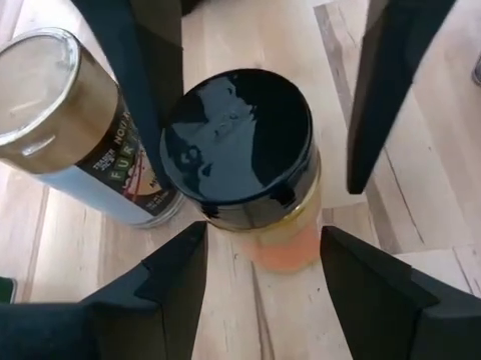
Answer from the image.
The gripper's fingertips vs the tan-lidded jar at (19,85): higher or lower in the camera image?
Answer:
lower
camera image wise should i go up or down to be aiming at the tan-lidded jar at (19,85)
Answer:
up
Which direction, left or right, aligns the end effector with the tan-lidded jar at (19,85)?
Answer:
left
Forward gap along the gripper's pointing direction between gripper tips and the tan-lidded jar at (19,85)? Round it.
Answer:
0.04 meters
